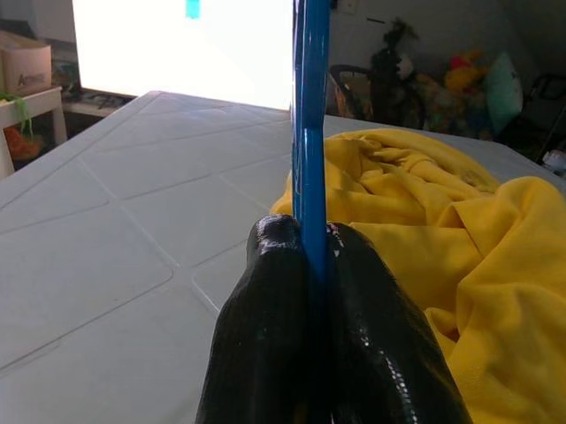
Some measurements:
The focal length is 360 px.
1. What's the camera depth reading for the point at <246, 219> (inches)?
Approximately 12.4 inches
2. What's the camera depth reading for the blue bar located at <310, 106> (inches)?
Approximately 3.8 inches
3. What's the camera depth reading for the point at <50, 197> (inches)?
Approximately 11.5 inches
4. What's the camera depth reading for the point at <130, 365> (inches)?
Approximately 6.9 inches
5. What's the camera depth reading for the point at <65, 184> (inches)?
Approximately 12.4 inches
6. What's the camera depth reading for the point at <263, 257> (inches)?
Approximately 2.8 inches
